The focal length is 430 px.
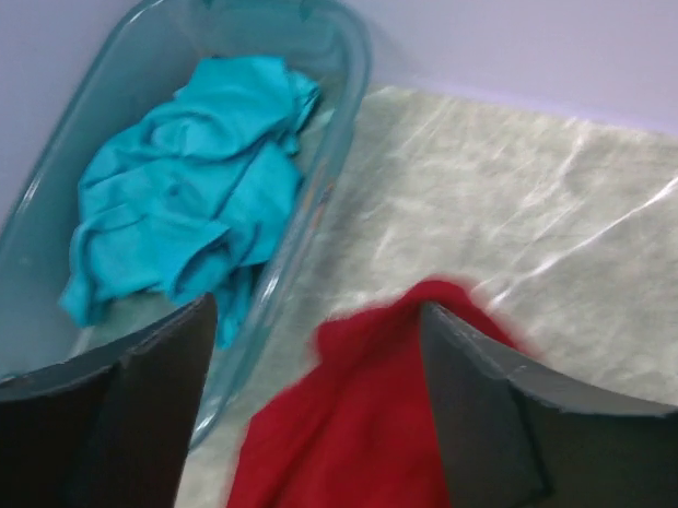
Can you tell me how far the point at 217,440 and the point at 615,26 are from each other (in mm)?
392

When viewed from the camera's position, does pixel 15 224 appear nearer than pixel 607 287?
No

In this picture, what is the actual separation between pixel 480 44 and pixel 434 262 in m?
0.16

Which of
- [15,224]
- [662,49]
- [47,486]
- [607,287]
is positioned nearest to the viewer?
[47,486]

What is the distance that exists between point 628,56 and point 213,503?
423mm

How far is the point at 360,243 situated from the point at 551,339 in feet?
0.51

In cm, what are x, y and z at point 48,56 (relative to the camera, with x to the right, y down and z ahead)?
(-23.5, -16.0, 34.1)

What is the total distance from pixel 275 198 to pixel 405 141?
11.9 centimetres

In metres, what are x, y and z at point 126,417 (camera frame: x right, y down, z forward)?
(-0.043, 0.034, 0.086)

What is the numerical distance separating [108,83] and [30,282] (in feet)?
0.61

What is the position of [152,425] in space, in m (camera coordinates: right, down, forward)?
(-0.043, 0.040, 0.098)

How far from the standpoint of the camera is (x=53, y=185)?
0.36 meters

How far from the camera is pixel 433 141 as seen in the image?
354 mm

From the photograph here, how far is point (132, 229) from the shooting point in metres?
0.36

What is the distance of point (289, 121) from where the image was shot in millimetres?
369

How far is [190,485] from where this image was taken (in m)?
0.33

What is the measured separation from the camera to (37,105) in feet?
1.13

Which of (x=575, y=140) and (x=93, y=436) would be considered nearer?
(x=93, y=436)

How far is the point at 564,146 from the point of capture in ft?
1.06

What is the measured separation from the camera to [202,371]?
13.5 centimetres

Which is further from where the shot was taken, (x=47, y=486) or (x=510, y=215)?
(x=510, y=215)

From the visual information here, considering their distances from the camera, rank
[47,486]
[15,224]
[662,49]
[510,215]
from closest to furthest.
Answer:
[47,486] → [662,49] → [510,215] → [15,224]

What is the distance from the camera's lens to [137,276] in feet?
1.18
